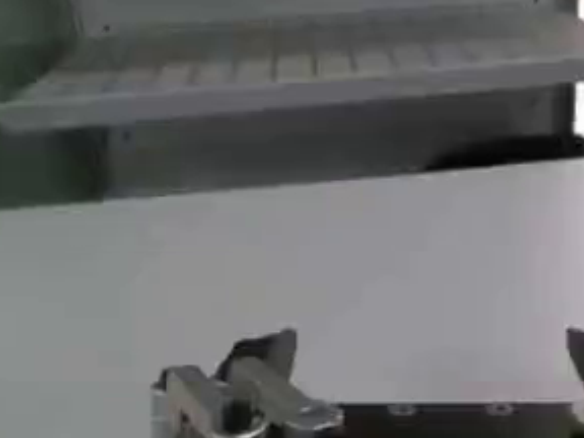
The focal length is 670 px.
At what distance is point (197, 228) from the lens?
424 millimetres

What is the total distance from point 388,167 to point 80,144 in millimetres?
567

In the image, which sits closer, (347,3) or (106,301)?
(106,301)

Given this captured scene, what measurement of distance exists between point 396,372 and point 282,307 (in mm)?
75

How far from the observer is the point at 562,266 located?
33.9cm

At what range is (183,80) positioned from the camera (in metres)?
0.972

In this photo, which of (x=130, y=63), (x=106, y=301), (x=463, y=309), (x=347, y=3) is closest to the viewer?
(x=463, y=309)

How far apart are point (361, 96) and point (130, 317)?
634mm

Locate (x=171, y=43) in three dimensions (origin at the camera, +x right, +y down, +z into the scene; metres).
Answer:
(-0.199, -0.297, 1.161)

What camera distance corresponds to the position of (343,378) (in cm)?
28.8

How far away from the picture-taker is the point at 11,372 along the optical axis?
0.322 m

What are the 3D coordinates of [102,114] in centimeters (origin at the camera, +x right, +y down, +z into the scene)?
(-24.7, -14.0, 93.2)

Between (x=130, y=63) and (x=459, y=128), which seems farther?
(x=459, y=128)

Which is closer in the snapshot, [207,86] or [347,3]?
[207,86]

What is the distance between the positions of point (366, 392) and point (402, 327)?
4.5 centimetres

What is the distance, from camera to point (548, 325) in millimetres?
300

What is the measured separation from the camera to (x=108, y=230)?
437 millimetres

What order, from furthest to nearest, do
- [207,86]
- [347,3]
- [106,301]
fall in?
[347,3], [207,86], [106,301]

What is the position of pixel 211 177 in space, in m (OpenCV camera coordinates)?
(-0.147, -0.081, 1.321)

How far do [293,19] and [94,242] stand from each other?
2.920 feet

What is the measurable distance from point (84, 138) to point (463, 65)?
2.314 ft

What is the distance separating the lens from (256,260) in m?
0.383

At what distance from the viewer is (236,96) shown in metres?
0.920
